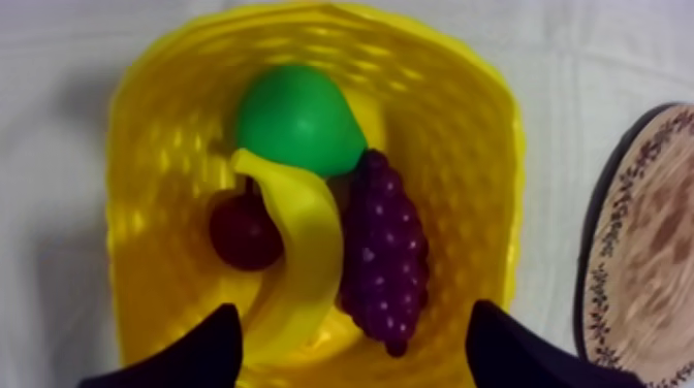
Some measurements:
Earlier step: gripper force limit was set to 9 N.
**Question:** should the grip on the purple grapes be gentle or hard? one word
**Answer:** Gentle

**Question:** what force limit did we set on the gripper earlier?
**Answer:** The gripper force limit was set to 9 N.

**Question:** Would the green pear at (x=293, y=119) be farther from the viewpoint than the spot at (x=36, y=294)? (Y/N)
**Answer:** N

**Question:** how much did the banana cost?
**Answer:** I can't tell the banana's price from a photo.

**Question:** Estimate the camera's range to the banana at (x=300, y=249). Round it. Reply in plain English.
**Answer:** Maybe 9 in.

**Question:** How far away from the viewer does the yellow basket at (x=156, y=155) sit? Round it. Reply in plain English.
**Answer:** Its depth is about 8 in.

**Question:** Now find how far the spot at (x=153, y=247) is from the banana at (x=300, y=249). Round it. Reply in plain English.
**Answer:** It comes to 3 in.

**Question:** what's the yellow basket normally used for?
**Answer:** holding or carrying items

